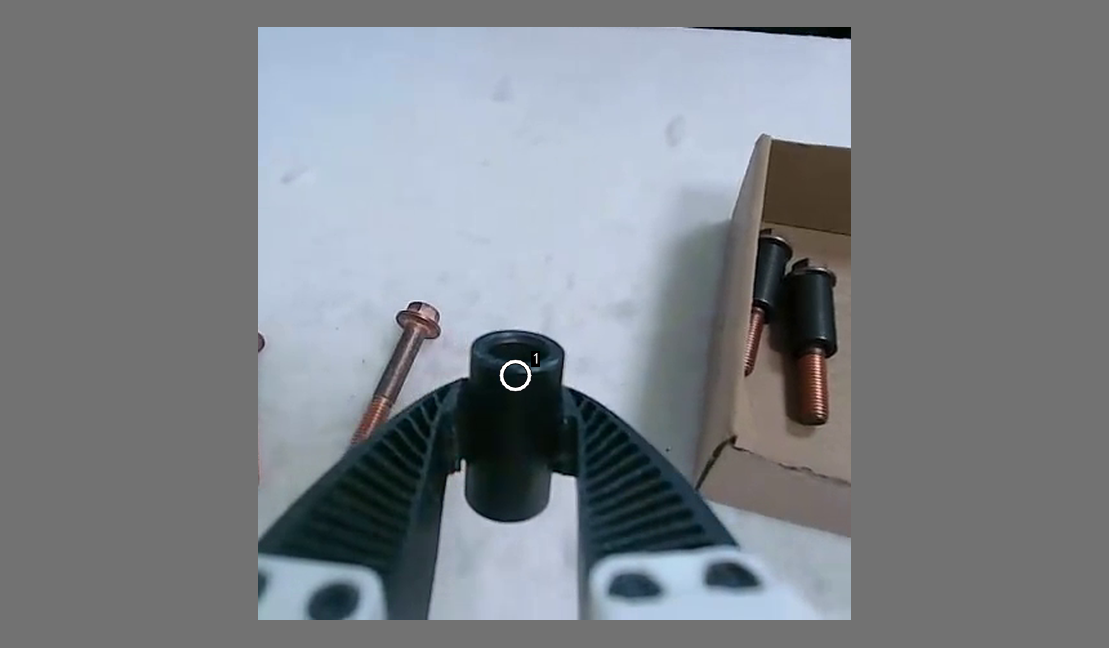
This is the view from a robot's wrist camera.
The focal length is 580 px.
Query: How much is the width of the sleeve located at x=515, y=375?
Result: about 0.021 m
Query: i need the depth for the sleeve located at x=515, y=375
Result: about 0.115 m
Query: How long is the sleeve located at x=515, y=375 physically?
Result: about 0.042 m
